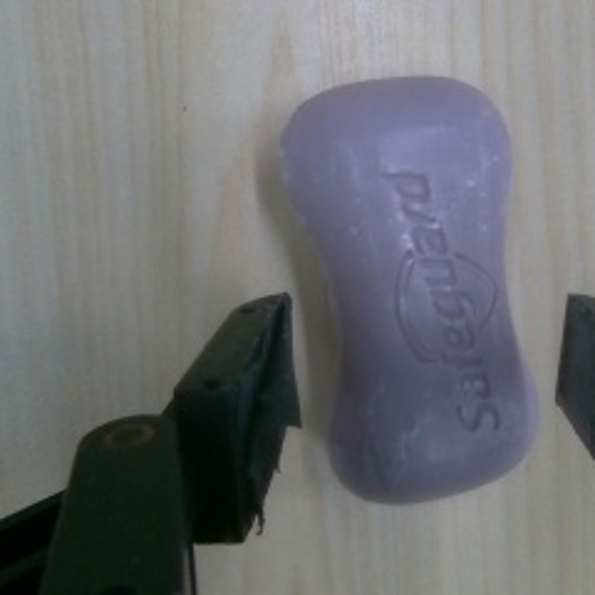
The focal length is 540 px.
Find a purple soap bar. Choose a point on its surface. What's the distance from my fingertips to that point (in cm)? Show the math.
Where the fingertips would meet: pixel (421, 328), depth ≈ 11.2 cm
Purple soap bar: pixel (395, 145), depth ≈ 10.6 cm
Forward = object depth - fingertip depth = 10.6 - 11.2 = -0.6 cm
Right of the fingertips ≈ -0.5 cm
Down from the fingertips ≈ -3.7 cm
Distance = √(forward² + right² + down²) = √((-0.6)² + (-0.5)² + (-3.7)²) = 3.8 cm
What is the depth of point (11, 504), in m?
0.126
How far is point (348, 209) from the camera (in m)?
0.109
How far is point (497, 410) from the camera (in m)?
0.113
